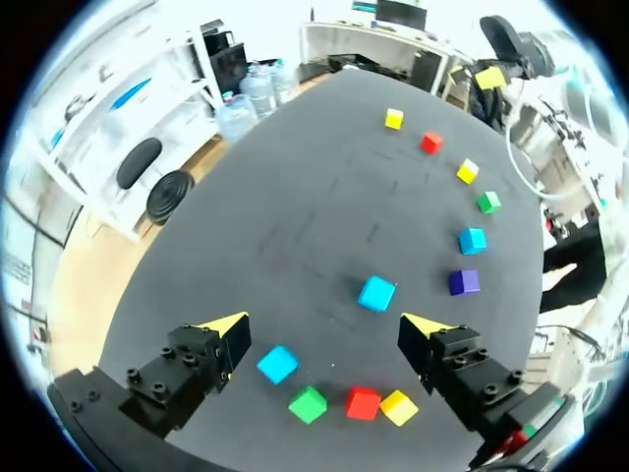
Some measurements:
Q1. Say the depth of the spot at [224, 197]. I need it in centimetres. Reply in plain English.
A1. The camera is separated from the spot at [224, 197] by 29.7 cm.

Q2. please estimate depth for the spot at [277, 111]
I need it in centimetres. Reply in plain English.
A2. Looking through the camera, the spot at [277, 111] is about 38.9 cm away.

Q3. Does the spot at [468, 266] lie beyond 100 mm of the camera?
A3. yep

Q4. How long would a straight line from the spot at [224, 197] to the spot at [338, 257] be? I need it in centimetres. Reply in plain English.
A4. A string stretched from the spot at [224, 197] to the spot at [338, 257] would measure 20.1 cm.

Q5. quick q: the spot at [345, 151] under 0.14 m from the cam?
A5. nope

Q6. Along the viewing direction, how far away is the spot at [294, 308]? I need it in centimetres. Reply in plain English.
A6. The spot at [294, 308] has a depth from the camera of 23.5 cm.

